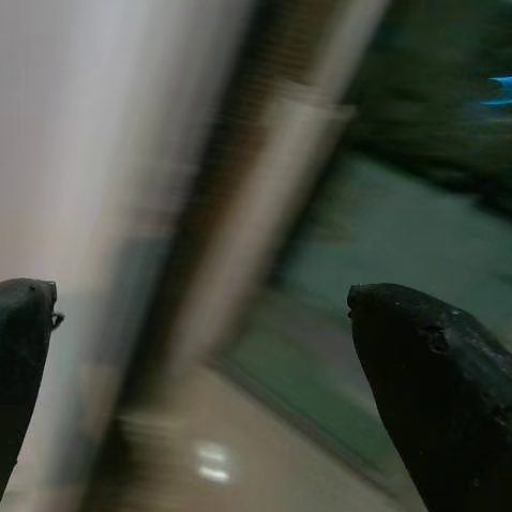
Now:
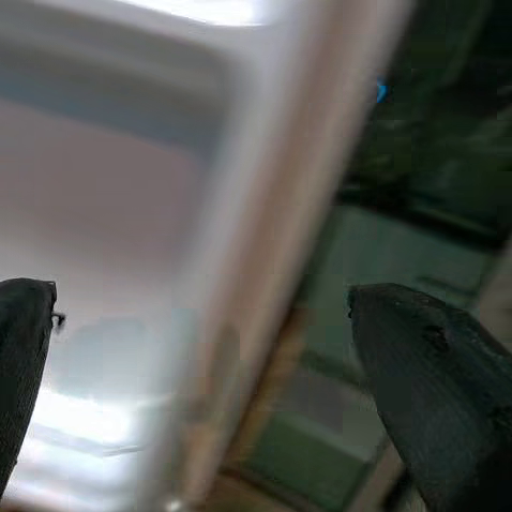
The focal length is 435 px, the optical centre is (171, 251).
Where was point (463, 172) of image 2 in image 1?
out of view
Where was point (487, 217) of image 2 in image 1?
out of view
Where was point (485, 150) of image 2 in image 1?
out of view
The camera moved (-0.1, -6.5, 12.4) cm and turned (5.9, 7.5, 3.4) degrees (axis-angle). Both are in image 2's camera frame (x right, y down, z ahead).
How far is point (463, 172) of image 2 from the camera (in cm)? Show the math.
In image 1: out of view, so can't triangulate
Depth ≈ 90.2 cm
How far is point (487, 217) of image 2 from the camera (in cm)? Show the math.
In image 1: out of view, so can't triangulate
Depth ≈ 90.6 cm
